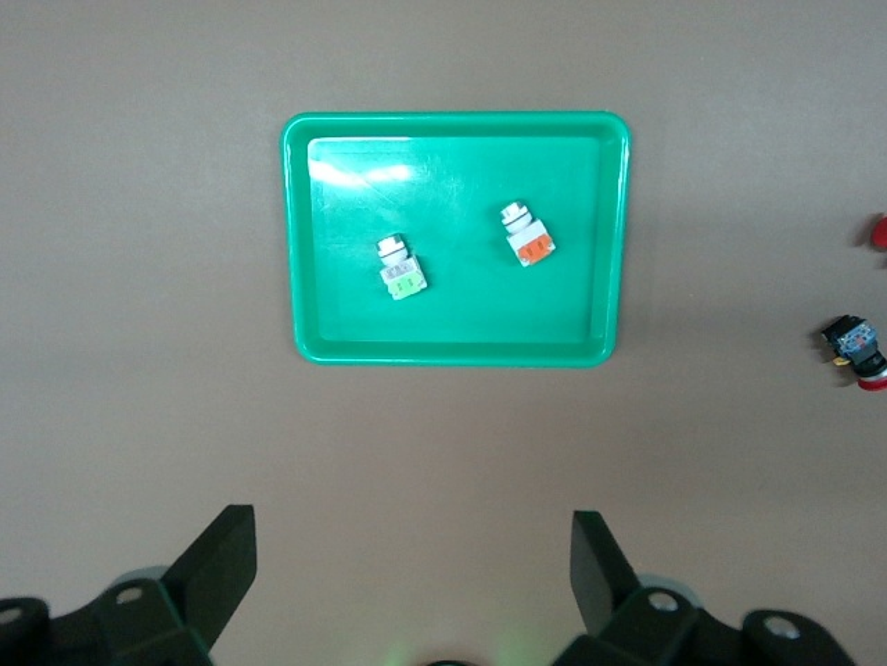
[INFO] forward fingertip travel left to the green tray located at 430,179: 40.0 cm
[INFO] Camera frame vertical offset sign from the gripper's centerline for the green tray located at 430,179: Up
